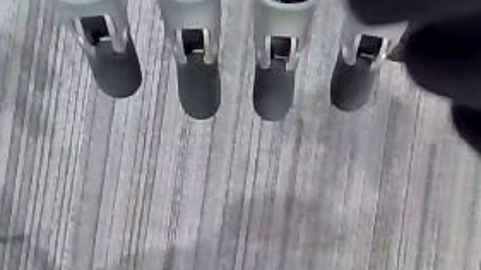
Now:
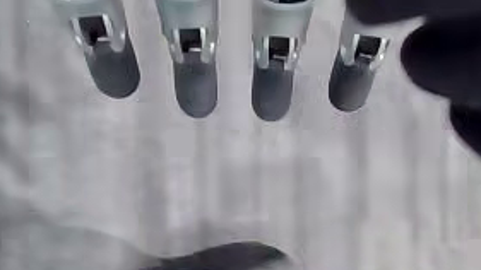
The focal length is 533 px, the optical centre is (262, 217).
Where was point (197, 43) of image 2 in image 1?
on the gripper
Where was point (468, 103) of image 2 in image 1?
on the gripper
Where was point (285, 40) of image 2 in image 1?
on the gripper
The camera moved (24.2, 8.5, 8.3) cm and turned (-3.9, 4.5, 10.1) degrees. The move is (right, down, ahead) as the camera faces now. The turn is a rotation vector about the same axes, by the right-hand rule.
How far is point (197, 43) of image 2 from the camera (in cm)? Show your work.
In image 1: it moves with the camera, so can't triangulate
Depth by eye ≈ 16.0 cm
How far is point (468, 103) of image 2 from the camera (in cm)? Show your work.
In image 1: it moves with the camera, so can't triangulate
Depth by eye ≈ 7.9 cm
